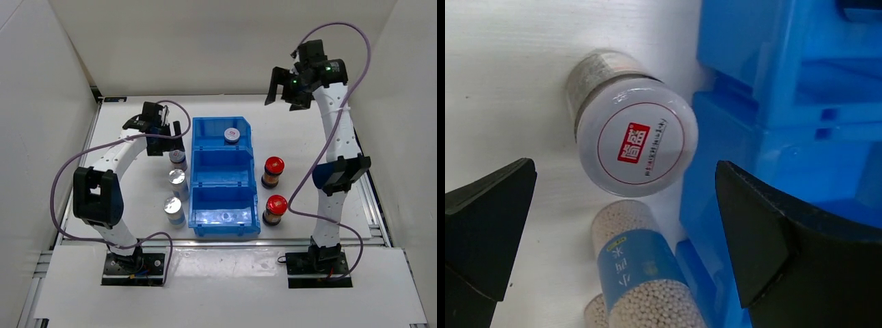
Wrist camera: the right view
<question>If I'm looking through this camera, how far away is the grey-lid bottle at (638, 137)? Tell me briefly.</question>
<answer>Close to 160 mm.</answer>
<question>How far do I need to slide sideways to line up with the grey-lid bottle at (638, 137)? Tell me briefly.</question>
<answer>7 mm right.</answer>
